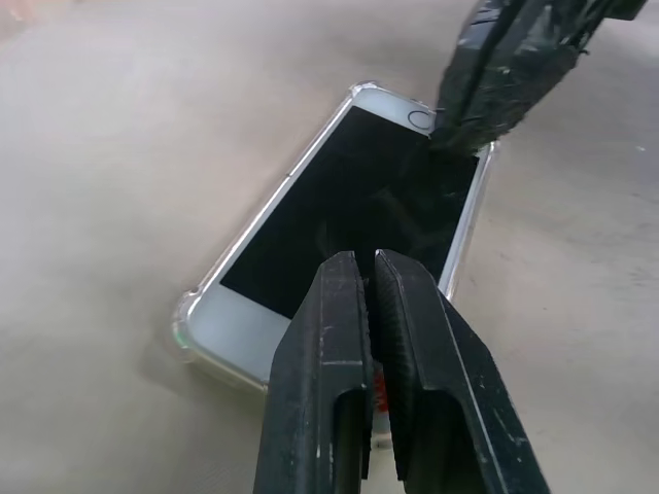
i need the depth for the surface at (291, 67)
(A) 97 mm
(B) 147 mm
(B) 147 mm
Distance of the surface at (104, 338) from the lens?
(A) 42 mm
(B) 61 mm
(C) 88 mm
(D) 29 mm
(C) 88 mm
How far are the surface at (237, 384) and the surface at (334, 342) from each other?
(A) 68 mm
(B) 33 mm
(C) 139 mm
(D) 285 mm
(B) 33 mm
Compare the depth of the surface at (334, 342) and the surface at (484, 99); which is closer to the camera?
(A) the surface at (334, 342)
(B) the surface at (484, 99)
(A) the surface at (334, 342)
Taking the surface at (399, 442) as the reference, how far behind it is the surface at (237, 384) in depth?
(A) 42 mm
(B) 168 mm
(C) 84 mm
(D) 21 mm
(D) 21 mm
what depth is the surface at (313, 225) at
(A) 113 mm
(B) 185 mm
(A) 113 mm
